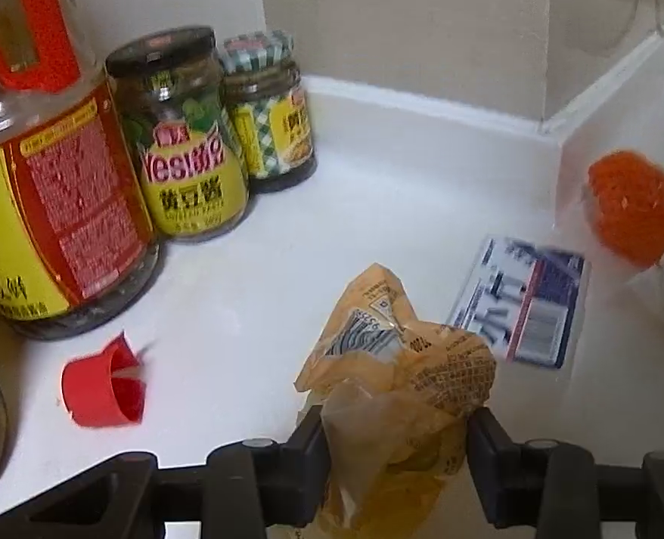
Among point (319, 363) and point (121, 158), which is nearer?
point (319, 363)

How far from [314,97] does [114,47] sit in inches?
5.76

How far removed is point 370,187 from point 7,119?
0.233m

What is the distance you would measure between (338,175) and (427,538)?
0.888ft

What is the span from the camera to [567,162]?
296 mm

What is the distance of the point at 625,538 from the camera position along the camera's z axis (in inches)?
6.19

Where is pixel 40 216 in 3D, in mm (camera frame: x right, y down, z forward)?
(-142, -26, 245)

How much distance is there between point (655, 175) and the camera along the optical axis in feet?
0.865

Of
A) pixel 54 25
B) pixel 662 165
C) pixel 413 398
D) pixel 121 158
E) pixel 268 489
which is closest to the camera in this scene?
pixel 268 489

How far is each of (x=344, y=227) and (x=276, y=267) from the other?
0.052 metres

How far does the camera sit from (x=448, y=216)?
335 millimetres

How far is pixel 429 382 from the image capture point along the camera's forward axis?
0.138 meters

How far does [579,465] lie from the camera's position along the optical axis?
0.086 meters

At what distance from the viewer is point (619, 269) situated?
0.899 ft

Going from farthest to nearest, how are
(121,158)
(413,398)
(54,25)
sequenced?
(121,158) > (54,25) > (413,398)

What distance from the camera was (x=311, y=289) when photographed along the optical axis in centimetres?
29.7

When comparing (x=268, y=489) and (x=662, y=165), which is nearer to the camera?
(x=268, y=489)

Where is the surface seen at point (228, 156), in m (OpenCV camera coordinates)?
(-0.062, -0.067, 0.327)

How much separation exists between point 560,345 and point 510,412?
0.036 m

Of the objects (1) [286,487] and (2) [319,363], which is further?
(2) [319,363]

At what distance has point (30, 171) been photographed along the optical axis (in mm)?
232

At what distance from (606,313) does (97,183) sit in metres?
0.260

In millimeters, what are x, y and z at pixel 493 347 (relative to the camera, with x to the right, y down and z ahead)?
(61, 30, 205)
